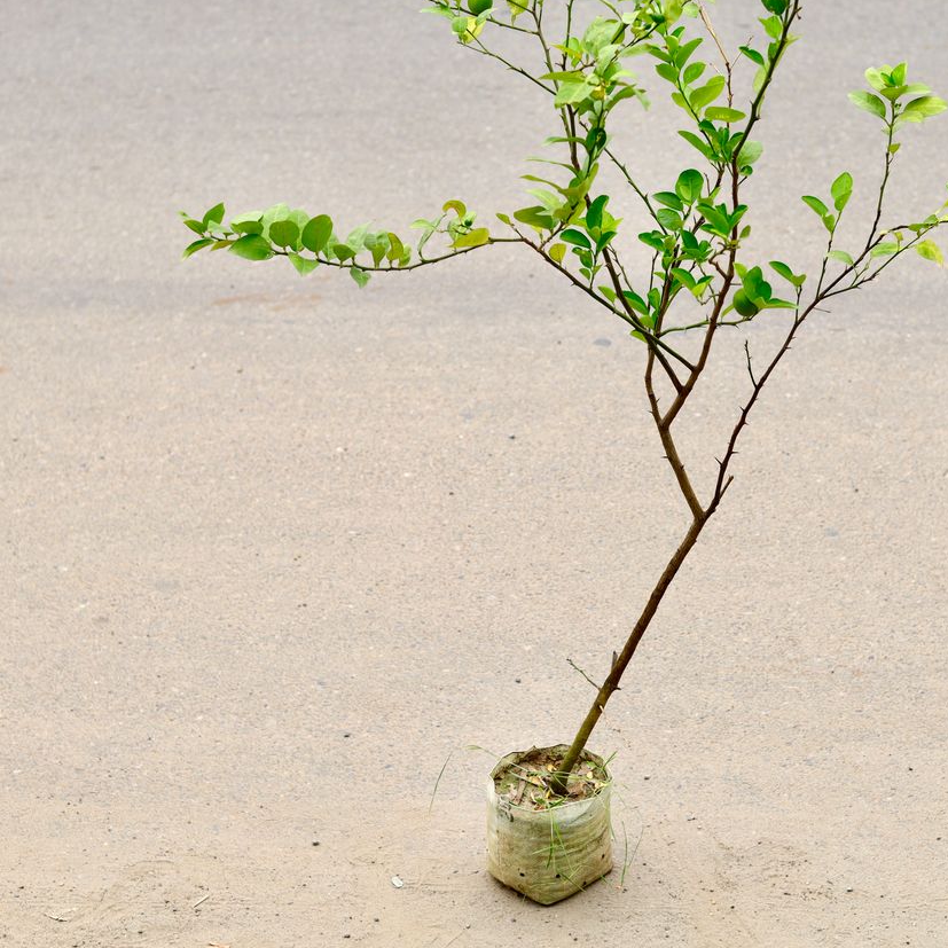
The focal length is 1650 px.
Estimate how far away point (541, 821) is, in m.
3.463
